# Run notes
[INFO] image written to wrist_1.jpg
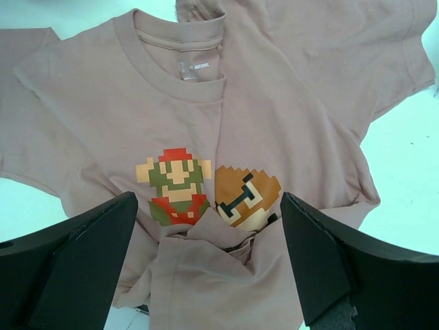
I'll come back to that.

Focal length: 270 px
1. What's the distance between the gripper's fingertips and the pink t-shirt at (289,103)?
about 213 millimetres
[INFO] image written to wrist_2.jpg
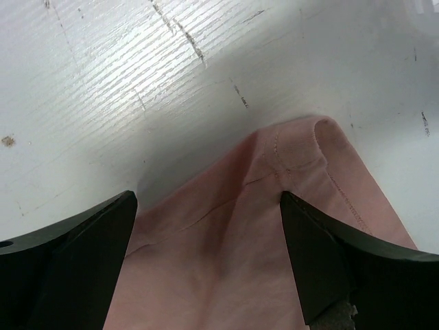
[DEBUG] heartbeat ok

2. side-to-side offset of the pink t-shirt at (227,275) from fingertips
right by 11 millimetres
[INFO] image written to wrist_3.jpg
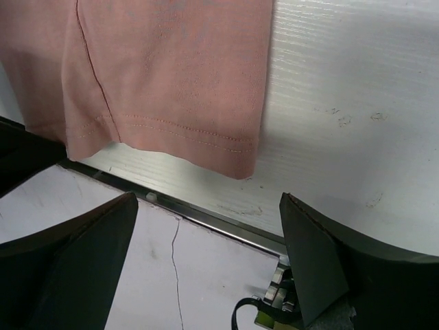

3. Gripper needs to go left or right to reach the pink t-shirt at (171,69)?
left
